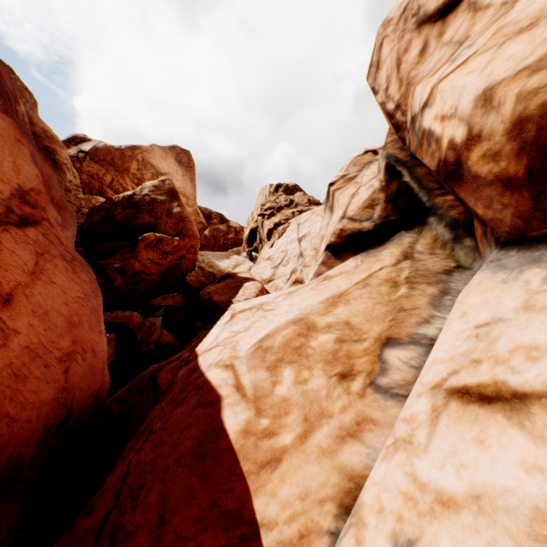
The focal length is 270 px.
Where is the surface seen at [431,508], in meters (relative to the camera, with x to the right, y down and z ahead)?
(1.38, 2.07, 2.40)

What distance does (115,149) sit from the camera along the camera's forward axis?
36188 millimetres

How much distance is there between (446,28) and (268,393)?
839 centimetres

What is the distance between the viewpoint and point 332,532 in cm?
337

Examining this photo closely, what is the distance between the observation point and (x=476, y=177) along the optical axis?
3.86 m

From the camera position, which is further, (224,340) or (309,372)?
(224,340)

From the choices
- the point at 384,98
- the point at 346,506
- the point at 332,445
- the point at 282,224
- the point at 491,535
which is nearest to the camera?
the point at 491,535

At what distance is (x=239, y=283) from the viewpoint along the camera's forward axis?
26.4 m

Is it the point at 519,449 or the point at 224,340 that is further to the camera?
the point at 224,340

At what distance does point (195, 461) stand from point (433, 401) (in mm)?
3653

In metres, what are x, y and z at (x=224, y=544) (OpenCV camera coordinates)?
(-0.64, 3.53, 3.57)

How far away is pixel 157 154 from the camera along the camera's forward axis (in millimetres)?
39312

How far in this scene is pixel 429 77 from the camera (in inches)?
221

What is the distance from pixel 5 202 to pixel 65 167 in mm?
23762

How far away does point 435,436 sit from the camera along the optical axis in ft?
9.22

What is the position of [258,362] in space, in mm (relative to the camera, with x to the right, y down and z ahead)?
(-296, 1767, 5410)

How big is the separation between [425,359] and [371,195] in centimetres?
522

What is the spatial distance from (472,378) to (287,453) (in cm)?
281

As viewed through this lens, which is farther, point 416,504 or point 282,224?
point 282,224

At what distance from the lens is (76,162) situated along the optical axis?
116 ft

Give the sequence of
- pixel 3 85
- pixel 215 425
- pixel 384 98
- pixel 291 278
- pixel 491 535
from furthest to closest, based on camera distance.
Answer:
pixel 291 278 > pixel 3 85 > pixel 384 98 > pixel 215 425 > pixel 491 535

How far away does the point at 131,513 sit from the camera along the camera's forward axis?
4.33 meters

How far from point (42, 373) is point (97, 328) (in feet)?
11.4
